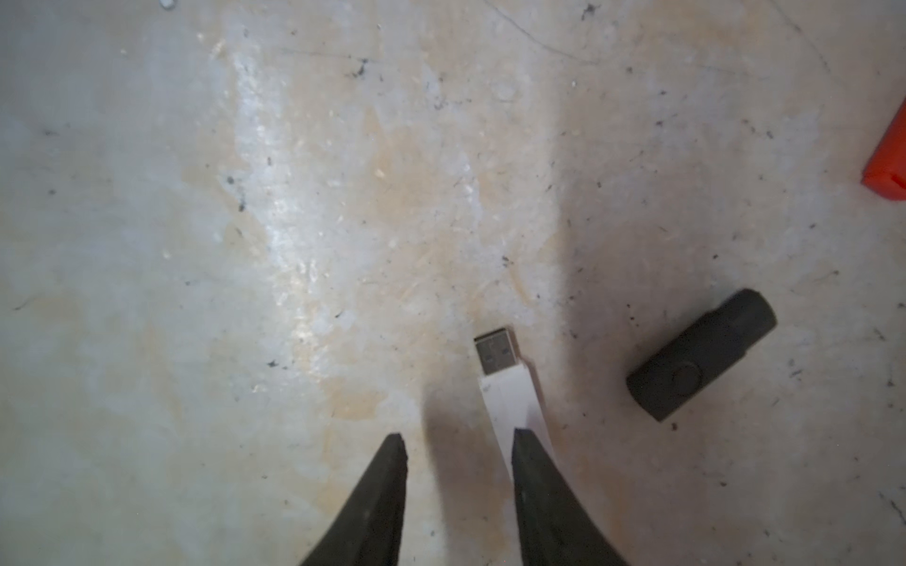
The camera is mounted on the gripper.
Query: If we want the black drive @ (700, 352) and the white usb drive @ (509, 397) less likely to touch, which way should the black drive @ (700, 352) be nudged sideways in the picture, left or right?
A: right
B: left
Result: A
Query: Is it accurate to tell a viewer of this photo that the white usb drive @ (509, 397) sits on the left side of the black drive @ (700, 352)?
A: yes
B: no
Result: A
